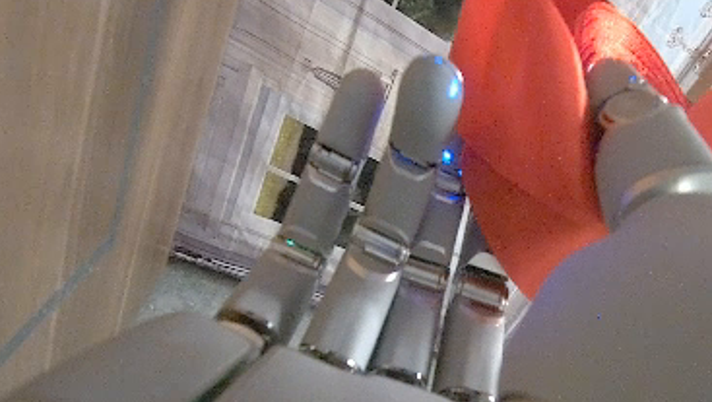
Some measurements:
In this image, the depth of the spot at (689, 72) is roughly 62.3 cm.
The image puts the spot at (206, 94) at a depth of 65.3 cm.
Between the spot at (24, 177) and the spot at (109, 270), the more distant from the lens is the spot at (109, 270).
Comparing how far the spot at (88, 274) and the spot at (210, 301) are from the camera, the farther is the spot at (210, 301).
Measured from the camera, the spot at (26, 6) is 25.8 cm away.
